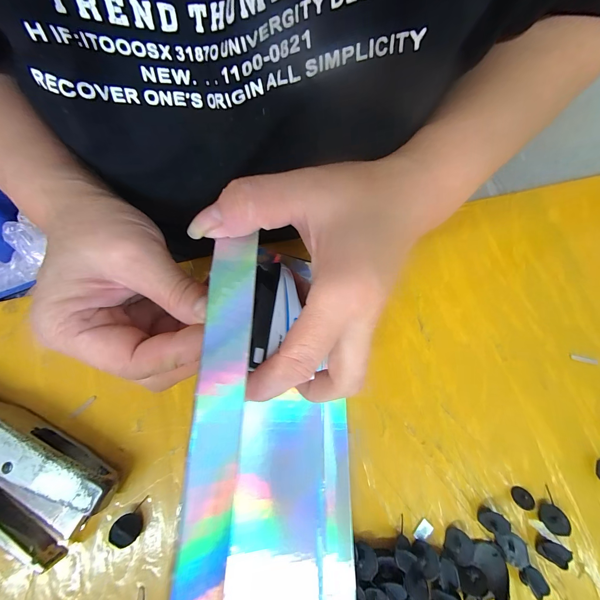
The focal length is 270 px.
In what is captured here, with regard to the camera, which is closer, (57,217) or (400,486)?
(57,217)

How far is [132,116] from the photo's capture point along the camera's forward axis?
157mm

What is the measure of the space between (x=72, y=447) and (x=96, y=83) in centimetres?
22.5

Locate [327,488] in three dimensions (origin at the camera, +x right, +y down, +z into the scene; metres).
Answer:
(0.018, 0.122, 0.177)

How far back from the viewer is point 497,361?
0.719 ft

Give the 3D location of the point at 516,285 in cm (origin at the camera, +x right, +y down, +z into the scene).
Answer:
(18.9, -1.3, 23.9)

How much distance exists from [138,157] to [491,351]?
0.289 metres

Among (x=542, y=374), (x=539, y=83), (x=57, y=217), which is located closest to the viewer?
(x=57, y=217)

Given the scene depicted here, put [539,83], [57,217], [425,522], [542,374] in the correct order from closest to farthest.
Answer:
1. [57,217]
2. [539,83]
3. [425,522]
4. [542,374]

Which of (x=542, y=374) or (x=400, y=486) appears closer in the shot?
(x=400, y=486)

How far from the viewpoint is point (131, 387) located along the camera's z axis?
0.685ft

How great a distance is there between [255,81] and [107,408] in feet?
0.775

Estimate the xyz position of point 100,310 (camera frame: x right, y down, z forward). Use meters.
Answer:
(-0.095, 0.005, 0.130)

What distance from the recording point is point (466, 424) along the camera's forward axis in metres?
0.204

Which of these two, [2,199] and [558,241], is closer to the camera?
[558,241]

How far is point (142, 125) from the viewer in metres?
0.160

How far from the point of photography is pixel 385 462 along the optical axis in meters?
0.196

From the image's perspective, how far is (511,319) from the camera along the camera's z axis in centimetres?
23.1

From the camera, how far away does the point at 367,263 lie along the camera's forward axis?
0.416 feet

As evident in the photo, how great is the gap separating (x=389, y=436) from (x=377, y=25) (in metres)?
0.240

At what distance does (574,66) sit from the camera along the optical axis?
164mm

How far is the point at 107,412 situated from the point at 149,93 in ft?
0.694

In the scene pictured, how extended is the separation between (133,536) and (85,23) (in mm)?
288
